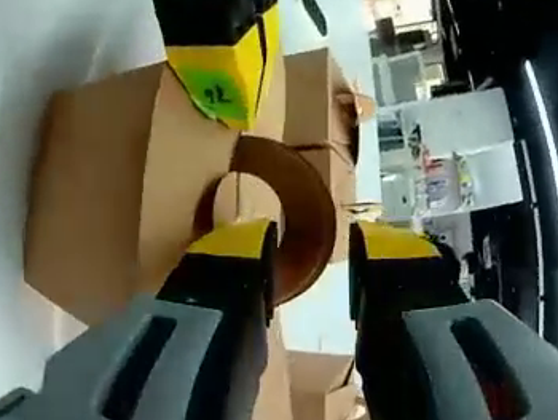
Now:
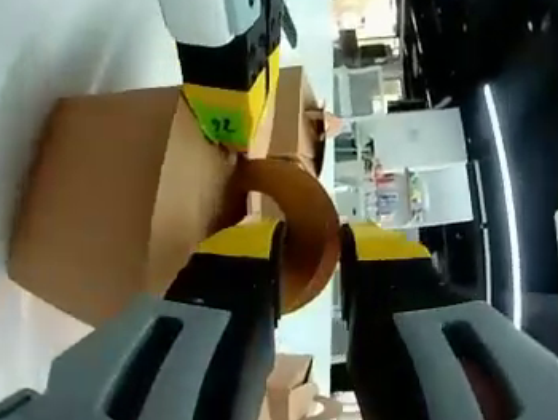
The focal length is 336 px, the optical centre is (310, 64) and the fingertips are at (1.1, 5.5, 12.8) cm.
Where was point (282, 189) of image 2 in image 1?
[279, 174]
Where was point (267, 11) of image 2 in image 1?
out of view
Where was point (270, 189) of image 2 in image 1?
[268, 175]
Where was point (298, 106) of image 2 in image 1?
[327, 89]
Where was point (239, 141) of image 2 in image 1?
[237, 114]
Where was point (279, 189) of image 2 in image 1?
[276, 174]
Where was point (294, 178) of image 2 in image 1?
[289, 158]
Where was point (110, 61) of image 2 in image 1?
[109, 52]
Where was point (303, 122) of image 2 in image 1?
[334, 106]
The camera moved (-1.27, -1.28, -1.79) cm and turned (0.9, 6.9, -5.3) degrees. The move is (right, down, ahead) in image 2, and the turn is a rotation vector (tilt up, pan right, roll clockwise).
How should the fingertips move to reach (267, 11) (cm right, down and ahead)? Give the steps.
Match in image 1: out of view, so can't triangulate
Depth ≈ 13.3 cm
Right of the camera = (x - centre x) × depth / focal length = (267 - 310) × 13.3 / 336 = -1.7 cm
Down from the camera = (y - centre y) × depth / focal length = (11 - 64) × 13.3 / 336 = -2.1 cm
Offset = (right, down, depth) - fingertips = (-1.7, -2.1, 13.3) - (1.1, 5.5, 12.8) = (-2.8, -7.6, 0.5) cm
Between the fingers? no
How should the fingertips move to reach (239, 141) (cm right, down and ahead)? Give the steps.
Match in image 1: (237, 114)
Lens distortion: small
Without the rotation = (237, 114) rotated by (-0.9, -6.9, 5.3) degrees = (188, 112)
Shift in x = 188 - 239 = -51 px
Pixels from centre = 188 - 310 = -122 px
Depth = (focal length × move right - pixels from centre × move ahead) / shift = (336 × (-1.27) - (-122) × (-1.79)) / (-51) = (-426.72 - 218.38) / (-51) = -645.1 / (-51) = 12.6 cm
Right of the camera = (x - centre x) × depth / focal length = (239 - 310) × 12.6 / 336 = -2.7 cm
Down from the camera = (y - centre y) × depth / focal length = (141 - 64) × 12.6 / 336 = 2.9 cm
Offset = (right, down, depth) - fingertips = (-2.7, 2.9, 12.6) - (1.1, 5.5, 12.8) = (-3.8, -2.6, -0.2) cm
Between the fingers? no
